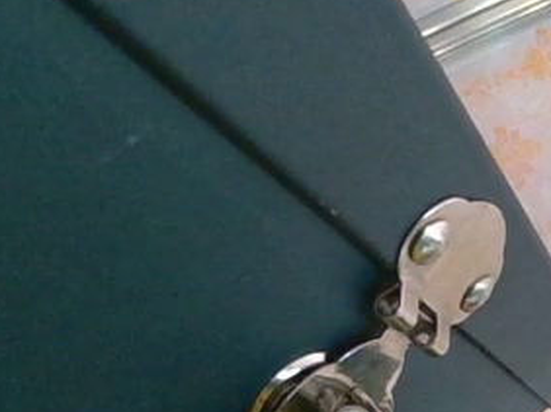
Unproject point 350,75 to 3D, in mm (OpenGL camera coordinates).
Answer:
(7, 11, -69)

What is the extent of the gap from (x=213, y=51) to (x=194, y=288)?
0.073 feet

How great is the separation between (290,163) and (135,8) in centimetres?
2.1

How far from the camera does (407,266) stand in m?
0.090

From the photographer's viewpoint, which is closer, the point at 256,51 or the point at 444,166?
the point at 256,51

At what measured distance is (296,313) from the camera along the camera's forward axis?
0.273ft

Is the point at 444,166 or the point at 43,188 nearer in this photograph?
the point at 43,188

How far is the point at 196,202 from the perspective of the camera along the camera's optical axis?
0.066 metres

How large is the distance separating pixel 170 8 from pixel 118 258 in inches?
0.79

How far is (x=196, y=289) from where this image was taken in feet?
0.233

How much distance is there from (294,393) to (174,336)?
2.0 centimetres

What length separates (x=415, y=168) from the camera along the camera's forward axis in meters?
0.082

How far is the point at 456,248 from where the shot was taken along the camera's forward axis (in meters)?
0.096

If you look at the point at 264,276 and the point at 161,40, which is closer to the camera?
the point at 161,40

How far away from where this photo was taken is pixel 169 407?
0.076 metres

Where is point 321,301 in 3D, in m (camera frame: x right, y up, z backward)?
(0.005, -0.011, -0.085)

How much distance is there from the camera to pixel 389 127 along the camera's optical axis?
0.076m

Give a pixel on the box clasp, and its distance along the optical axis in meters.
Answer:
(452, 260), 0.097 meters
